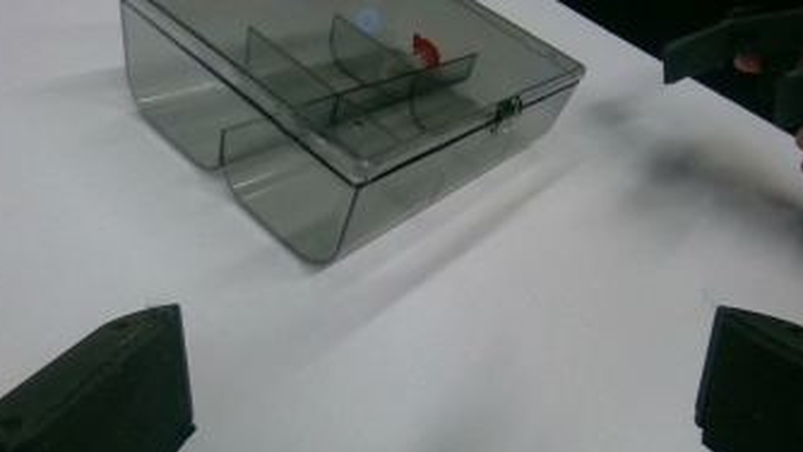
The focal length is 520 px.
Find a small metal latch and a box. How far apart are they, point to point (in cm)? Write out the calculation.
Small metal latch: at (508, 109), depth ≈ 22.8 cm
Box: at (352, 102), depth ≈ 24.3 cm
Offset across the image ≈ 7.0 cm
Depth offset = 24.3 - 22.8 = 1.5 cm
Distance = sqrt(offset across the image^2 + depth offset^2) = sqrt(7.0^2 + 1.5^2) = 7.2 cm
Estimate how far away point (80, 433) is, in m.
0.062
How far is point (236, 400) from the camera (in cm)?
15.6
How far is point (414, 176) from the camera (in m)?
0.200
